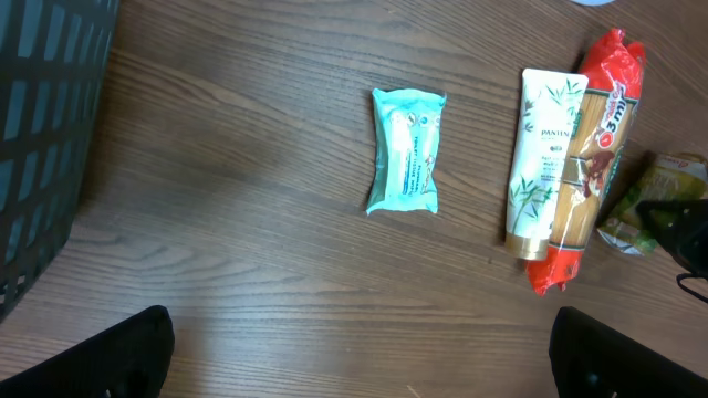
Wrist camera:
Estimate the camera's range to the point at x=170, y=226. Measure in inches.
13.6 inches from the camera.

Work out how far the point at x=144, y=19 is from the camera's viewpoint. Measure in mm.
294 millimetres or so.

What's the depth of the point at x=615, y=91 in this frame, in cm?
Looks like 38.8 centimetres.

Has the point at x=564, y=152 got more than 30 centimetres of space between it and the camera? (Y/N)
Y

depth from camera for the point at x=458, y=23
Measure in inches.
It's 14.3 inches away.

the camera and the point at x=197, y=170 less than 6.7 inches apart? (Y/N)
N

